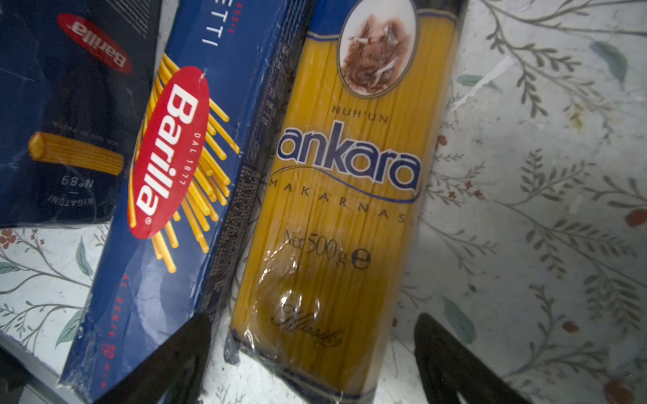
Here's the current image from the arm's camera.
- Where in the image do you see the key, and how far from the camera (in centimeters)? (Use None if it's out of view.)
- None
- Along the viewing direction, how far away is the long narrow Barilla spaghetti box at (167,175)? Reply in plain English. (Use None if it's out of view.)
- It's roughly 11 centimetres from the lens.
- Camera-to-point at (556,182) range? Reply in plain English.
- Estimated at 12 centimetres.
